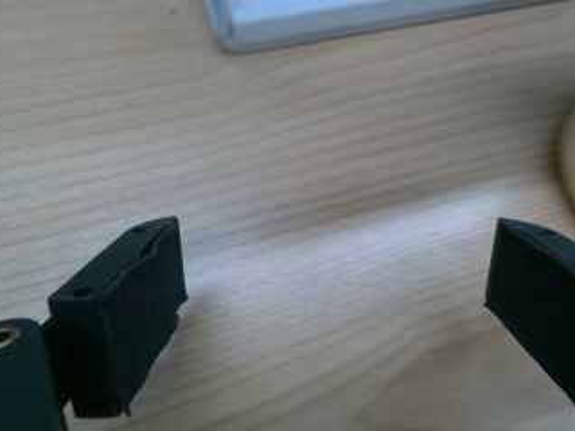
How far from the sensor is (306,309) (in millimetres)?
108

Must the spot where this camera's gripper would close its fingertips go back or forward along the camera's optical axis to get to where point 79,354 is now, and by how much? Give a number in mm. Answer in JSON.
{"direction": "back", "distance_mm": 49}

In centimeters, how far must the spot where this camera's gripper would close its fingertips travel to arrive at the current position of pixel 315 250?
0.6

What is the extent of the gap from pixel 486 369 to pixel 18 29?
21.1 cm

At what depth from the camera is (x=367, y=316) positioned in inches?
4.21

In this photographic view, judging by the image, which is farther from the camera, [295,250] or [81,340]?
[295,250]

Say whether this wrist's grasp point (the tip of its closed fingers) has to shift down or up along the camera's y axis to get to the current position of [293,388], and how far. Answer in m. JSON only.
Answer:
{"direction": "down", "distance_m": 0.036}

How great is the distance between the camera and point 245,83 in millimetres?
150

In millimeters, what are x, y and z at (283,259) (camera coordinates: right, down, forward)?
(-1, 13, 115)

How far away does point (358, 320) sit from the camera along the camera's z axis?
10.7 centimetres

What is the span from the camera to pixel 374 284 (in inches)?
4.39

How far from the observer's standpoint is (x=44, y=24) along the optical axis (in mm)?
166

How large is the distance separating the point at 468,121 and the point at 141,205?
119 millimetres

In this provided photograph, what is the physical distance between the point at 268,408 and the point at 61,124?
118 mm

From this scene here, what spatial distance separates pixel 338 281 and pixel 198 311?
0.131ft

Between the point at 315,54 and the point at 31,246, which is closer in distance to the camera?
the point at 31,246

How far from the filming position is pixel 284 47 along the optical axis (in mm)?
160

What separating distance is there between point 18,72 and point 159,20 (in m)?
0.06

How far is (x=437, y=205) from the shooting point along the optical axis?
0.12 m

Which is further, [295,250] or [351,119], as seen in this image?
[351,119]

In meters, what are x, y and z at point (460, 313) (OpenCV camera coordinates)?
(0.049, 0.027, 0.108)

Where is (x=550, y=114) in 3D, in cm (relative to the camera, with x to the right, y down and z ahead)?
(10.0, -3.9, 14.5)

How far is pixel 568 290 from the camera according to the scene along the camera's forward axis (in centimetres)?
6.7

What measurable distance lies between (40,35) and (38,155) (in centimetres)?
6.5

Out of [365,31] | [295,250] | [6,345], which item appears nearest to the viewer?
[6,345]

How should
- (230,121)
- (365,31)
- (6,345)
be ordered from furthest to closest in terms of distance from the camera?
(365,31) > (230,121) > (6,345)

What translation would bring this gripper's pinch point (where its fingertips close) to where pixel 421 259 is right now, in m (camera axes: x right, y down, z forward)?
(0.028, 0.006, 0.002)
